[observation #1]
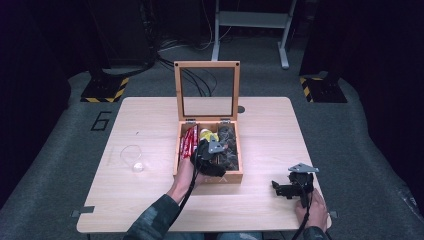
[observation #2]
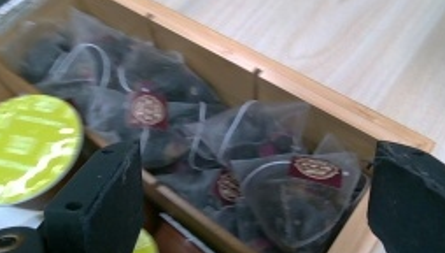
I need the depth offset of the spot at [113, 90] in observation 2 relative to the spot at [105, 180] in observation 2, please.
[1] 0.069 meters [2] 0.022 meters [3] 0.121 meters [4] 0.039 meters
[3] 0.121 meters
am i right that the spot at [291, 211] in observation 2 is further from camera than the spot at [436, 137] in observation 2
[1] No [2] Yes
[1] No
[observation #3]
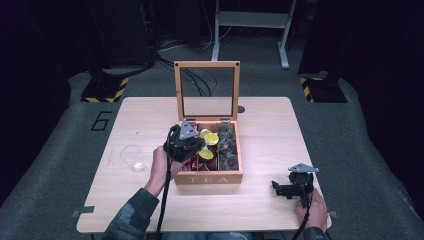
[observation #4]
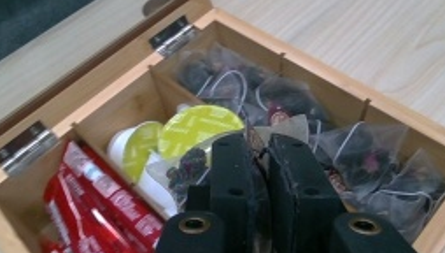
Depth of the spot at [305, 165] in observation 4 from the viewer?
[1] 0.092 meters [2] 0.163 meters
[1] 0.092 meters
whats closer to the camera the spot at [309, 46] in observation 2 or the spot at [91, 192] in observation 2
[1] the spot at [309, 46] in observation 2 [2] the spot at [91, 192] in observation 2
[2] the spot at [91, 192] in observation 2
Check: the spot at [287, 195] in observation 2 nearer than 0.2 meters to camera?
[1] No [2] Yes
[2] Yes
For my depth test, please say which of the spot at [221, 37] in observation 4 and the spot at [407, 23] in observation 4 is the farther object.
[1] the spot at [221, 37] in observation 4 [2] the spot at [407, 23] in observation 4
[2] the spot at [407, 23] in observation 4
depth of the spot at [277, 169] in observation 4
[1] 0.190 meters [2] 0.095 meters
[2] 0.095 meters
